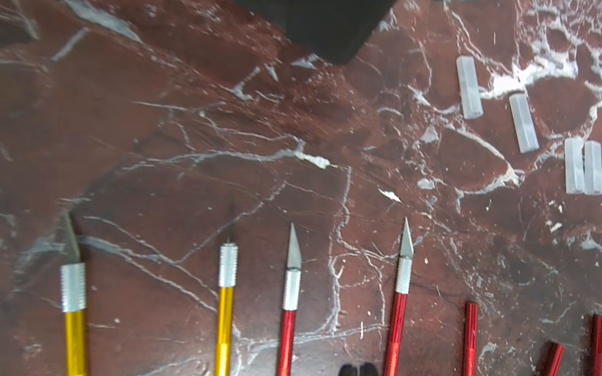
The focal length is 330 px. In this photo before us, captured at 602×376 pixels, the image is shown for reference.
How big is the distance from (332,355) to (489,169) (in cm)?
15.9

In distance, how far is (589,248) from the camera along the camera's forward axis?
0.232 m

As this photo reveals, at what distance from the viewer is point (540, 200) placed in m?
0.227

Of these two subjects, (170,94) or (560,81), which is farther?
(560,81)

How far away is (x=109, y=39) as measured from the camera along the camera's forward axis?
7.38 inches

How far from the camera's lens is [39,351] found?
0.171 meters

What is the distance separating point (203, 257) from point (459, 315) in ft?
0.541

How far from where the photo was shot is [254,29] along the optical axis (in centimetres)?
20.0

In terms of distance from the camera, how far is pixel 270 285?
0.622ft

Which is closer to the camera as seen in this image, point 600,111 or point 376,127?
point 376,127

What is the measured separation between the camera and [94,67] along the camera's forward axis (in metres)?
0.185

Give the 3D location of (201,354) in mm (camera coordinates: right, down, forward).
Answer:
(-49, 80, 181)

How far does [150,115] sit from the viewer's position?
7.38 inches

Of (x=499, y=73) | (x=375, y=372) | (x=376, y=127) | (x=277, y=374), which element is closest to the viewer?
(x=375, y=372)

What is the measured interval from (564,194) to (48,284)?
1.079ft

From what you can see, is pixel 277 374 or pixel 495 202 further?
pixel 495 202

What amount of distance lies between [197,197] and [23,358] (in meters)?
0.097

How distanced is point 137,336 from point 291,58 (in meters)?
0.161

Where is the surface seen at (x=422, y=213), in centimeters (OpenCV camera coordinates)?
(8.1, 1.6, 20.9)

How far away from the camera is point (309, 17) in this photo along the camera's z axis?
167 mm

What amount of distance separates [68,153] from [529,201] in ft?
0.937

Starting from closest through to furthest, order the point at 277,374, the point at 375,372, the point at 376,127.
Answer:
the point at 375,372
the point at 277,374
the point at 376,127

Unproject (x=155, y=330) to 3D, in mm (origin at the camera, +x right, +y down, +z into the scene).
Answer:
(-70, 67, 179)
